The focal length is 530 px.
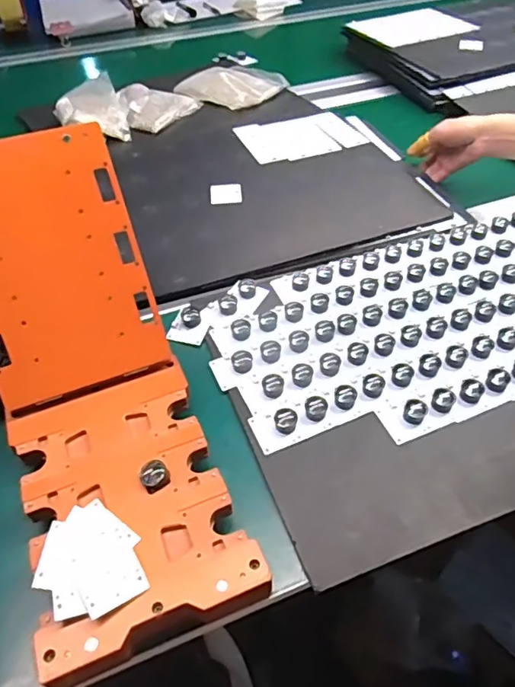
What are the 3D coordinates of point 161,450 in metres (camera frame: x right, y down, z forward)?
(-0.085, 0.095, 0.469)

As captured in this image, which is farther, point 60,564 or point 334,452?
point 334,452

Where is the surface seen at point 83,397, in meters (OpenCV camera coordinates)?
(-0.167, 0.052, 0.506)

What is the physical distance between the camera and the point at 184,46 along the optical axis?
4.632ft

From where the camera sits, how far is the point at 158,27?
4.480ft

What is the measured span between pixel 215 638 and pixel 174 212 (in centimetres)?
54.2

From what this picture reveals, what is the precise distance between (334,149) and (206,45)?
79.3 centimetres

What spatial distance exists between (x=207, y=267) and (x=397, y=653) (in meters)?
0.637

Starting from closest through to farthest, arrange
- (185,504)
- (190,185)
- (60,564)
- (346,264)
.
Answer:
1. (60,564)
2. (185,504)
3. (346,264)
4. (190,185)

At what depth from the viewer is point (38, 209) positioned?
1.558ft

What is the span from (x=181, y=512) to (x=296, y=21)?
1.372 m

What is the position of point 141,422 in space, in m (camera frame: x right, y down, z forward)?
(-0.108, 0.073, 0.490)

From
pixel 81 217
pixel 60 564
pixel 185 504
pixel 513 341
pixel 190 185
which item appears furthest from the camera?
pixel 190 185

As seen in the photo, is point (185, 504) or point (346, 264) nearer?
point (185, 504)

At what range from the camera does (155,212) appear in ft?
2.451

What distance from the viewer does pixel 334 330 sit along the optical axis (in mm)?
594

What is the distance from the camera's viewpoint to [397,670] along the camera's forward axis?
786 mm

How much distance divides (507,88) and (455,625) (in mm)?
956

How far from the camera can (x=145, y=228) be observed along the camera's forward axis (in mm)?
719

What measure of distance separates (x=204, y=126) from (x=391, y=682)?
3.106 feet

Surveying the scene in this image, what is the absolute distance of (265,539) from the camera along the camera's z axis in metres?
0.439

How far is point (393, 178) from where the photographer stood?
80.3cm
